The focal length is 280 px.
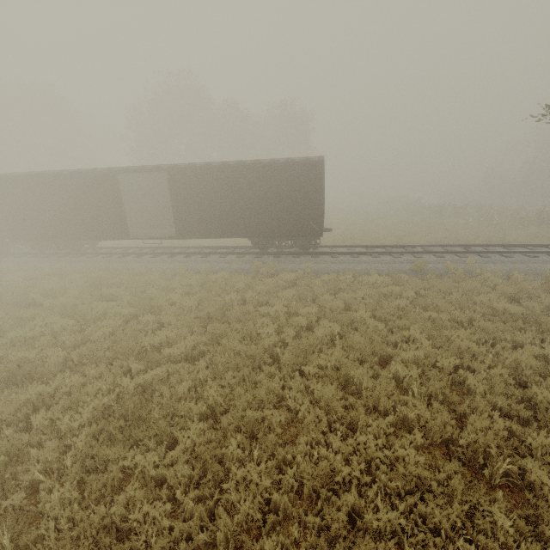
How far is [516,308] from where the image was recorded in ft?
27.8

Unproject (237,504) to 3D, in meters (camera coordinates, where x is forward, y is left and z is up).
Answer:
(3.78, 0.51, -3.15)

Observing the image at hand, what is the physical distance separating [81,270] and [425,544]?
17.3 metres

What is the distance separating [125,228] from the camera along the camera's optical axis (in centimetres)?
1529

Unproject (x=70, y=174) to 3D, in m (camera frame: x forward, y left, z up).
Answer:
(14.70, 10.95, 5.40)

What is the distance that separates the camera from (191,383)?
19.8ft

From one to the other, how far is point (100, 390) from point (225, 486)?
4.00 metres

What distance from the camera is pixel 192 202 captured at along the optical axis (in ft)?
47.0

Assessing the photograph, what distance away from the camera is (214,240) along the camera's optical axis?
2100 cm

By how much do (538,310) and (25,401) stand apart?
13.2 m

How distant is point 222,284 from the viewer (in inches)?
497

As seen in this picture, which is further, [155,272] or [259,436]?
[155,272]

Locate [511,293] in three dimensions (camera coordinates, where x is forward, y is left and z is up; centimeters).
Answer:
(1016, -875, -68)

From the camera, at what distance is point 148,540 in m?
3.40

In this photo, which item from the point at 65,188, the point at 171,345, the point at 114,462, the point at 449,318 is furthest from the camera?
the point at 65,188

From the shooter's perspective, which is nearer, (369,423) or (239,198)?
(369,423)

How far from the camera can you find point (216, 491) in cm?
402

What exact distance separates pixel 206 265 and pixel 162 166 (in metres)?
5.68

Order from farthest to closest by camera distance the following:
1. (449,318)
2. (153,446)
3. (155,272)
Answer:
(155,272)
(449,318)
(153,446)

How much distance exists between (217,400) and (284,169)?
35.9ft

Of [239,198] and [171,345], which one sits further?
[239,198]
